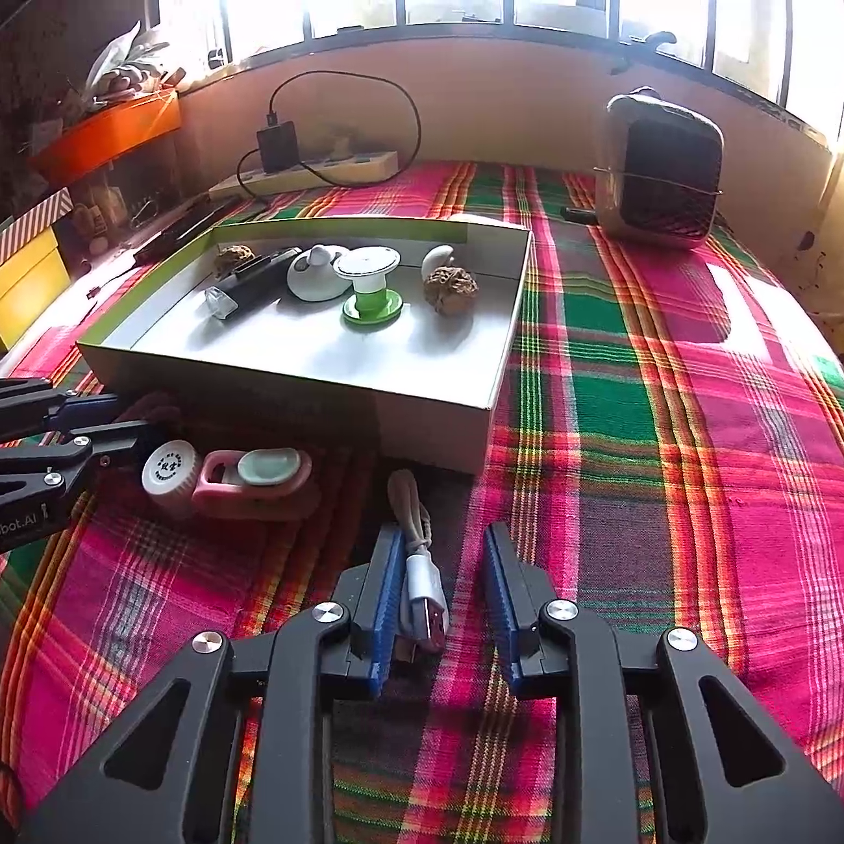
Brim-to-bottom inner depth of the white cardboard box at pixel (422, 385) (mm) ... 35
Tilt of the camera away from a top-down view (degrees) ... 41
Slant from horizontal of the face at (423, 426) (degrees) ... 88
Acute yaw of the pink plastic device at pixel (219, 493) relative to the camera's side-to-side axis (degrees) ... 0
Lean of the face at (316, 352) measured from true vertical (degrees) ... 89
